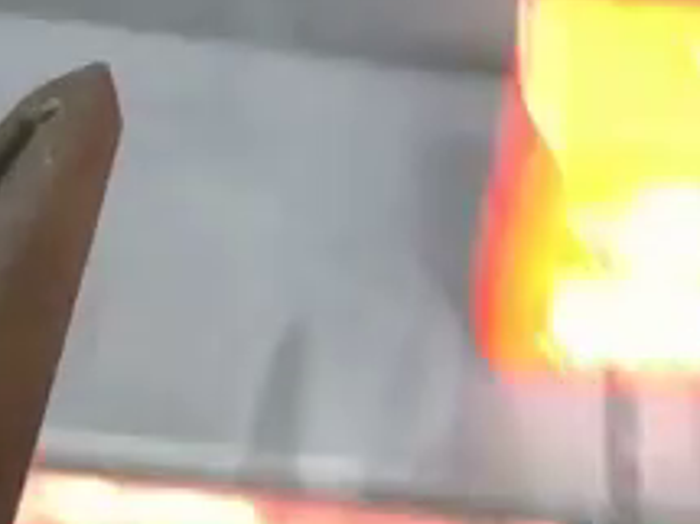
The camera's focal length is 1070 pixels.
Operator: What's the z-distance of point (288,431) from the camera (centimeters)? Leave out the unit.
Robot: 28.0
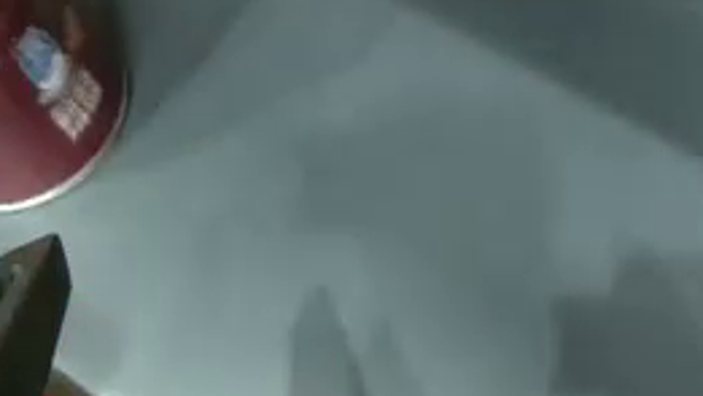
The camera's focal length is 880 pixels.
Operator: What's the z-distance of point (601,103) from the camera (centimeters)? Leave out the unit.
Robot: 25.5
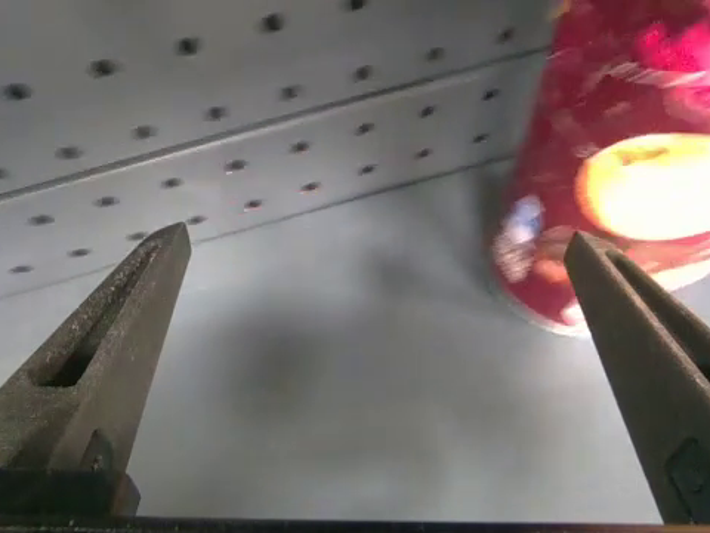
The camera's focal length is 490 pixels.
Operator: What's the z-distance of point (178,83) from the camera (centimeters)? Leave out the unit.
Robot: 14.3
